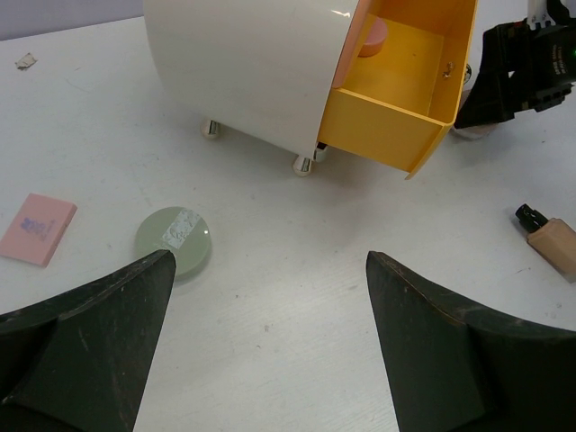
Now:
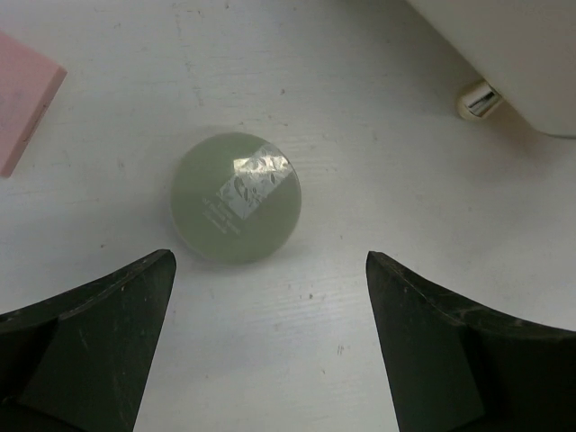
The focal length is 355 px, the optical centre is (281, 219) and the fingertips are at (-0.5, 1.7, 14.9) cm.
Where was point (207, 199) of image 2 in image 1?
[155, 243]
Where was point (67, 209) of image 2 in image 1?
[79, 277]
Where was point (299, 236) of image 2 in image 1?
[218, 260]
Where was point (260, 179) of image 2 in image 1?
[184, 226]
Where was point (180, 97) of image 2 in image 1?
[138, 205]
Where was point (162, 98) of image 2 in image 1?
[129, 207]
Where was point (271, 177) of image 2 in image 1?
[189, 224]
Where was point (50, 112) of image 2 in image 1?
[69, 228]
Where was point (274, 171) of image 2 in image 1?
[190, 220]
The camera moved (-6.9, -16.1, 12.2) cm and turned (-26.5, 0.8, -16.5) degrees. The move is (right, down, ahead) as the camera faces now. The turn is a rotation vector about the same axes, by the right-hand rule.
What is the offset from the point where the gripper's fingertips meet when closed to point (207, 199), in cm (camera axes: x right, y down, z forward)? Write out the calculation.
Match in image 1: (155, 243)
Lens distortion: small
Without the rotation = (155, 243) rotated by (26.5, -0.8, 16.5) degrees = (159, 29)
Shift in y = 29 − 199 = -170 px
Pixels from centre = 29 − 219 = -190 px
Depth = (focal length × move down − pixels from centre × move ahead) / shift = (355 × (-16.1) − (-190) × 12.2) / (-170) = (-5715.5 − (-2318)) / (-170) = -3397.5 / (-170) = 20.0 cm
Right of the camera = (x − centre x) × depth / focal length = (207 − 281) × 20.0 / 355 = -4.2 cm
Down from the camera = (y − centre y) × depth / focal length = (199 − 219) × 20.0 / 355 = -1.1 cm
Offset = (right, down, depth) − fingertips = (-4.2, -1.1, 20.0) − (-0.5, 1.7, 14.9) = (-3.7, -2.8, 5.1) cm
Between the fingers? no
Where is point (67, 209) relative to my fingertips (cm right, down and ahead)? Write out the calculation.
Match in image 1: (79, 277)
Lens distortion: small
Without the rotation = (79, 277) rotated by (26.5, -0.8, 16.5) degrees = (73, 43)
Shift in y = 43 − 209 = -166 px
Pixels from centre = 43 − 219 = -176 px
Depth = (focal length × move down − pixels from centre × move ahead) / shift = (355 × (-16.1) − (-176) × 12.2) / (-166) = (-5715.5 − (-2147.2)) / (-166) = -3568.3 / (-166) = 21.5 cm
Right of the camera = (x − centre x) × depth / focal length = (67 − 281) × 21.5 / 355 = -13.0 cm
Down from the camera = (y − centre y) × depth / focal length = (209 − 219) × 21.5 / 355 = -0.6 cm
Offset = (right, down, depth) − fingertips = (-13.0, -0.6, 21.5) − (-0.5, 1.7, 14.9) = (-12.5, -2.3, 6.6) cm
Between the fingers? no
